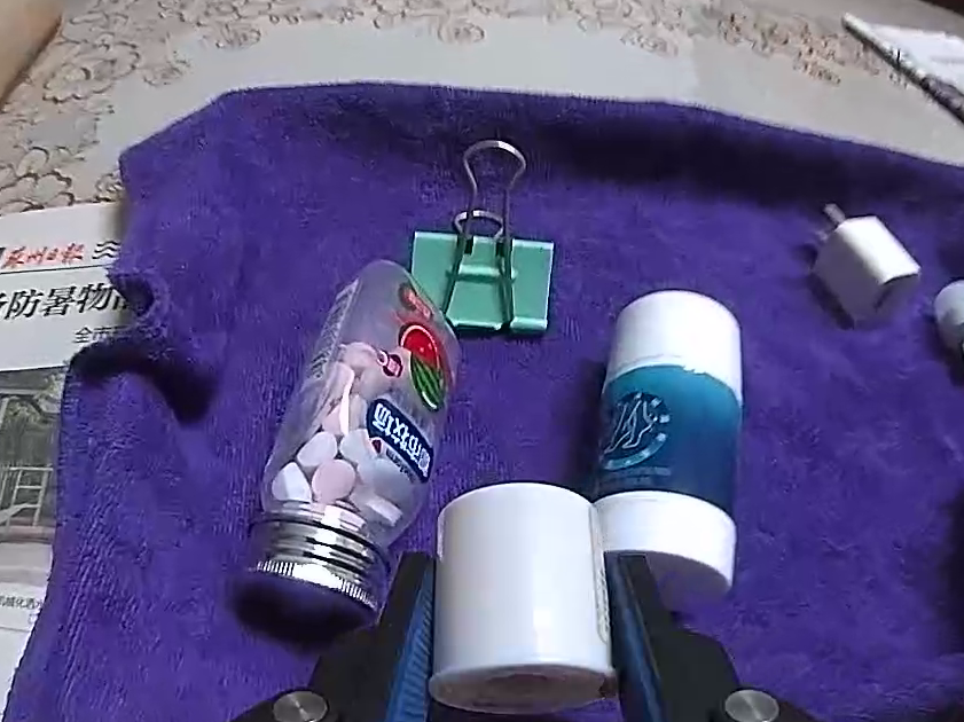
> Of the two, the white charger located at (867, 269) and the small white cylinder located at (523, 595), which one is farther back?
the white charger
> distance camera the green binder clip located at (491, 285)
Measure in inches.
7.9 inches
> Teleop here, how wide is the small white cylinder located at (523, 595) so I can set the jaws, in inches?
1.0 inches
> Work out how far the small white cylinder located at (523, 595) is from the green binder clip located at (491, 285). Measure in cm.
11.8 centimeters
